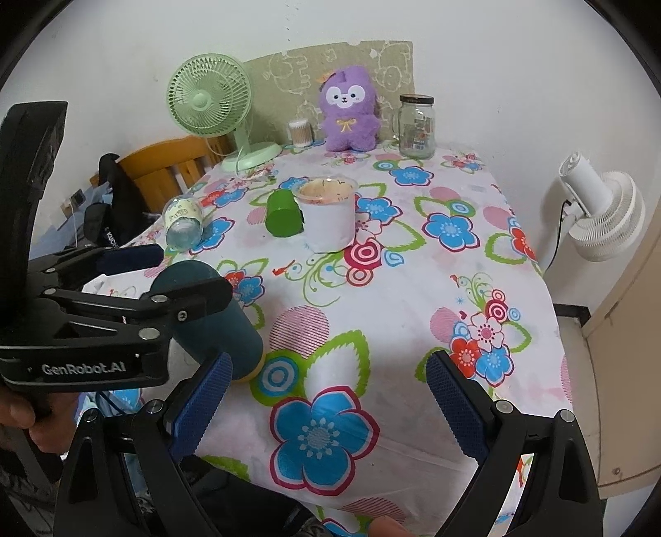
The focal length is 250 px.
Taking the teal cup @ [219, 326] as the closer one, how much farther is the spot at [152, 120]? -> 45.3 cm
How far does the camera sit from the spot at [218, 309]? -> 14.0 cm
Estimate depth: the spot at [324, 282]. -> 27.8 cm
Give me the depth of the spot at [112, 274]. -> 13.6 cm
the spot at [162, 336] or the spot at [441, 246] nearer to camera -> the spot at [162, 336]
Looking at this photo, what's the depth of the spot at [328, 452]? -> 16.1 cm
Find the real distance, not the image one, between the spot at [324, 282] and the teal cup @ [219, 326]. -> 13.8 cm
